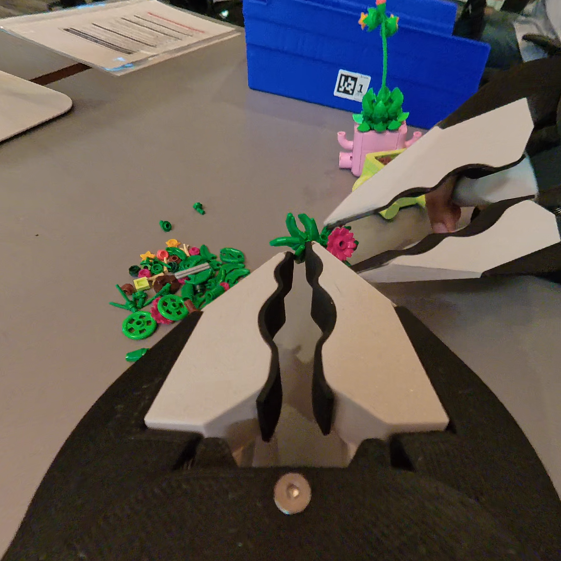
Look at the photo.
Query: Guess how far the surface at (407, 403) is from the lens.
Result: roughly 6.7 cm
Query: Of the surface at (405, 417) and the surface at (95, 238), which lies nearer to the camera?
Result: the surface at (405, 417)
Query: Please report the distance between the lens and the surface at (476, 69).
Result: roughly 34.3 cm
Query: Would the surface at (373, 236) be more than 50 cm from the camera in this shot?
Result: no
